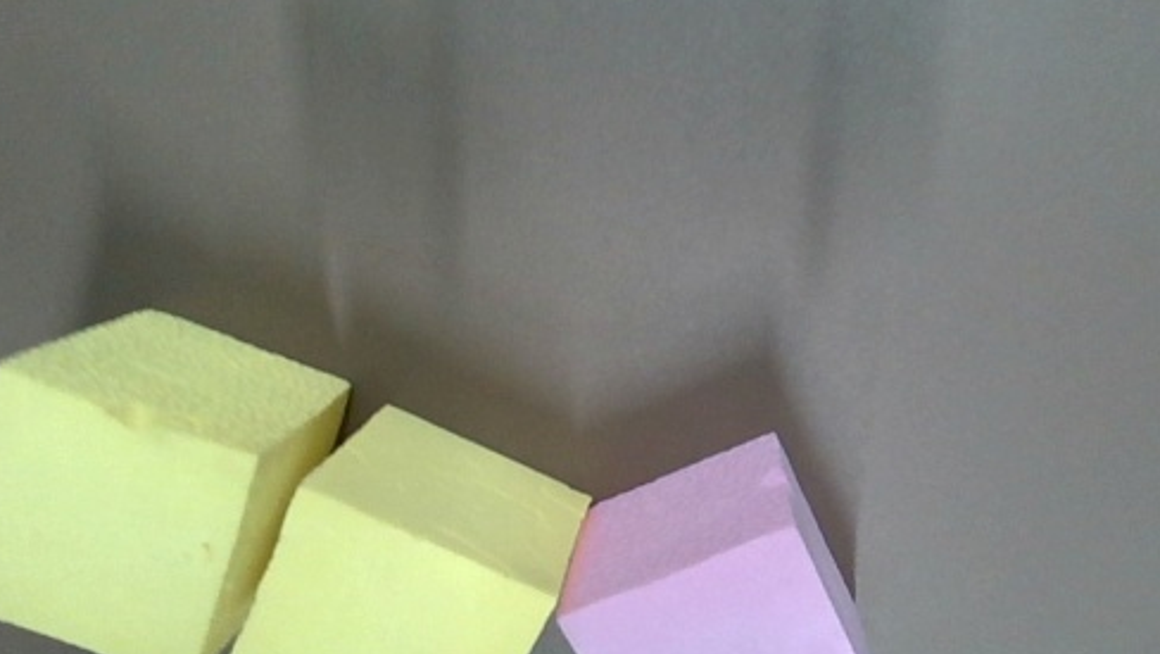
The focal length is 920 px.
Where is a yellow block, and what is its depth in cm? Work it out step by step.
Pixel: (417, 569)
Endpoints: (280, 537), (534, 645)
Span in the image = sqrt((534 - 280)**2 + (645 - 537)**2) = 276 px
Actual span ~ 6.2 cm
Depth = focal length * actual span / span in the image = 920 * 6.2 / 276 = 20.7 cm
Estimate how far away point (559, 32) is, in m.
0.232
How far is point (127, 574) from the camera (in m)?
0.210
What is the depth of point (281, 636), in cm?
21.3
